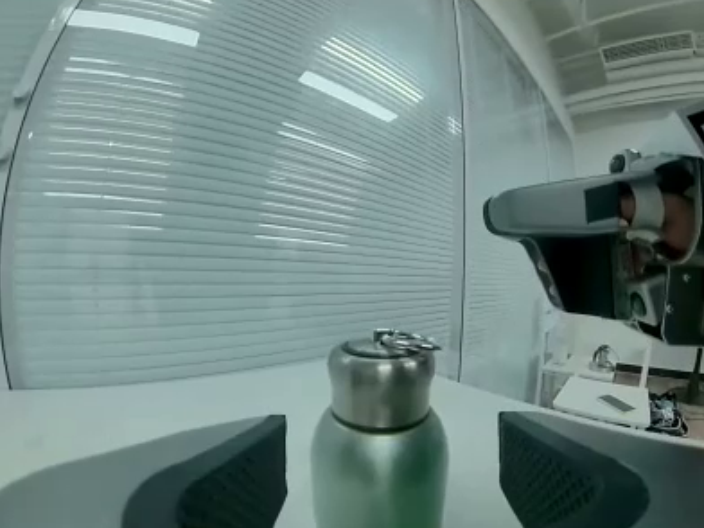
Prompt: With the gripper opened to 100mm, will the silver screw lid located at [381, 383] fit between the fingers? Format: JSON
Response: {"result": true}

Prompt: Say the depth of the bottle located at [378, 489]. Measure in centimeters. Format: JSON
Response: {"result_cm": 11.2}

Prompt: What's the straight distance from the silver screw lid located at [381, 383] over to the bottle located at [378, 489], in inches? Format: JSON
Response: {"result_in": 2.1}

